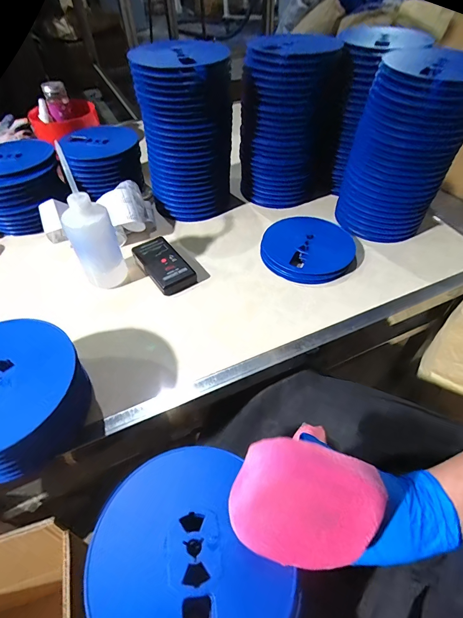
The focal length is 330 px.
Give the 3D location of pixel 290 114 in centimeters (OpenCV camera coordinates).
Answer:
(11.1, -36.3, 62.0)

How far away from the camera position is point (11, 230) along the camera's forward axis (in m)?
0.698

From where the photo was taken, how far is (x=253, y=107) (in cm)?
64.1

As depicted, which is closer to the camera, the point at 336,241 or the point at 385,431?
the point at 385,431

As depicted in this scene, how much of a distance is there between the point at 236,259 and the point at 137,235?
234 mm

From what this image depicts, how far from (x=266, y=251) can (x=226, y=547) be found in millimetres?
473

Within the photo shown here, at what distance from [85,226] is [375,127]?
0.529 m

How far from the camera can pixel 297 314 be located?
21.90 inches

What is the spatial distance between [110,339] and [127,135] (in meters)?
0.489

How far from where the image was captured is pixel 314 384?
1.696 ft

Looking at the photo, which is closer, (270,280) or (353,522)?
(353,522)

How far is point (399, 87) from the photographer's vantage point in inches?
20.82

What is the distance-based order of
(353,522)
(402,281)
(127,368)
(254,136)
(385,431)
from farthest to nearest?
(254,136)
(402,281)
(127,368)
(385,431)
(353,522)

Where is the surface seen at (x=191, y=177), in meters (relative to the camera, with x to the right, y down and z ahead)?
(-0.082, -0.268, 0.674)

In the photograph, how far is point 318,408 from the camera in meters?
0.481

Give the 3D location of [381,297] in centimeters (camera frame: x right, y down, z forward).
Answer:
(26.7, -2.1, 58.8)

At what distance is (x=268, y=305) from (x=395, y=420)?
253 mm

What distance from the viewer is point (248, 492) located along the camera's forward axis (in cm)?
26.1

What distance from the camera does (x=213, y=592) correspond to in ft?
0.878

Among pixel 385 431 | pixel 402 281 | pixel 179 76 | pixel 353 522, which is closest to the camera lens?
pixel 353 522

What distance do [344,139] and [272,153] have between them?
0.165 metres

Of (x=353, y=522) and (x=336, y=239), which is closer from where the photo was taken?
(x=353, y=522)

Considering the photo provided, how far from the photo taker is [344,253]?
649 millimetres
